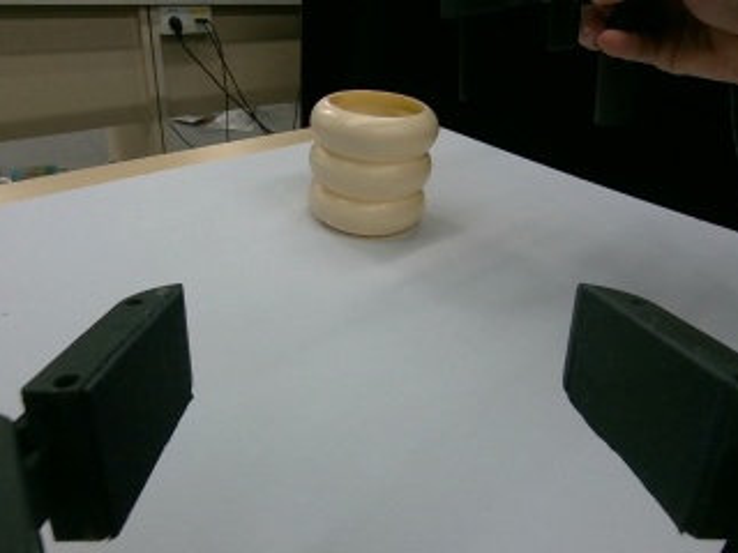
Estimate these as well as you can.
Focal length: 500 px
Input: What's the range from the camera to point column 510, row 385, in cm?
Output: 29.4 centimeters
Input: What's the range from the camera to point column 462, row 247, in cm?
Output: 42.4 centimeters
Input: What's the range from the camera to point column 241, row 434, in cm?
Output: 24.3 centimeters
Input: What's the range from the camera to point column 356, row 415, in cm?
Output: 26.1 centimeters
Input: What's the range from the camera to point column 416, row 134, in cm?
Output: 37.8 centimeters
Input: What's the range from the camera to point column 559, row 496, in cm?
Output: 23.6 centimeters
